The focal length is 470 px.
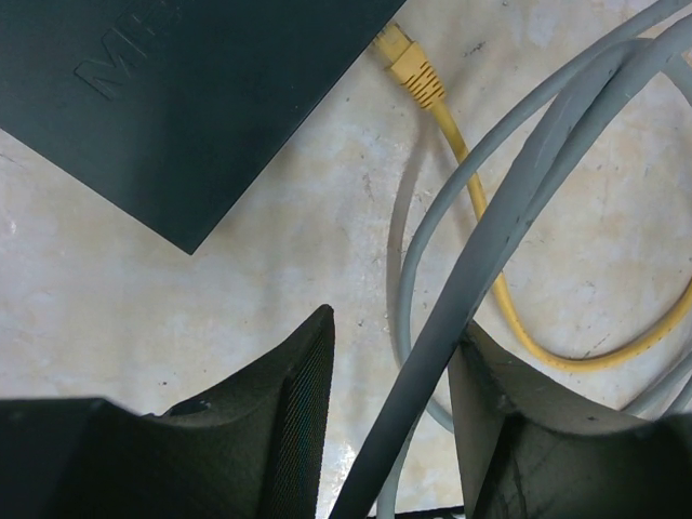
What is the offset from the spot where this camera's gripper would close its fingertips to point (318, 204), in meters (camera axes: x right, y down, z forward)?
(-0.025, -0.041, 0.039)

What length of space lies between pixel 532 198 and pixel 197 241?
105 mm

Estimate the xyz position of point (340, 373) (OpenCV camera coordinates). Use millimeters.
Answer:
(-2, 51, 212)

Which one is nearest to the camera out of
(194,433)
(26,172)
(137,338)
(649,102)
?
(194,433)

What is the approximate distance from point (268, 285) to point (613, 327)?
7.40 inches

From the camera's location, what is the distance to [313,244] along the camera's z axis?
19.2 cm

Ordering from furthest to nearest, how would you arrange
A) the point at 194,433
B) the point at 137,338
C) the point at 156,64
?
the point at 137,338 > the point at 156,64 > the point at 194,433

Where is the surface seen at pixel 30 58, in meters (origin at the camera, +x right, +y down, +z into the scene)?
(-0.084, -0.054, 0.132)

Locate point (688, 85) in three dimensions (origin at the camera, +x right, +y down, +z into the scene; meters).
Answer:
(0.158, -0.081, 0.200)

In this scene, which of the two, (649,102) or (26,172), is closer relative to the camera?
(26,172)

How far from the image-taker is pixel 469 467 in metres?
0.103

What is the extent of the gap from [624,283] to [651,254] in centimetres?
2.2

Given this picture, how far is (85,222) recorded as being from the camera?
0.170 meters

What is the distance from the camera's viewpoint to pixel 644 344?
24.7 cm

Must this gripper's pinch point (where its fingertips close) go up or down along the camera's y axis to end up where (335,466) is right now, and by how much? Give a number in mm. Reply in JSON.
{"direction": "down", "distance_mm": 81}

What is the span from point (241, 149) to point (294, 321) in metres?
0.078

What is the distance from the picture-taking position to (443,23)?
0.582 feet

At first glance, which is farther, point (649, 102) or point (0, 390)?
point (649, 102)

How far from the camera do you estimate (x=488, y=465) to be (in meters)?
0.083

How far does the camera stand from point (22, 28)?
13.0 cm

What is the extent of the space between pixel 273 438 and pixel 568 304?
205 millimetres

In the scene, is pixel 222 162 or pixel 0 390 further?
pixel 0 390

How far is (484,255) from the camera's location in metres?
0.109

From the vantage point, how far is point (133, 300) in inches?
7.16

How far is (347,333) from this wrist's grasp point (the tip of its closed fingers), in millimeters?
61

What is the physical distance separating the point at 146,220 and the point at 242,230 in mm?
39

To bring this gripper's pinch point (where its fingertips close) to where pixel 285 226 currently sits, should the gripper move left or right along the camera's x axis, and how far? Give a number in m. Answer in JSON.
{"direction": "left", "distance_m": 0.038}
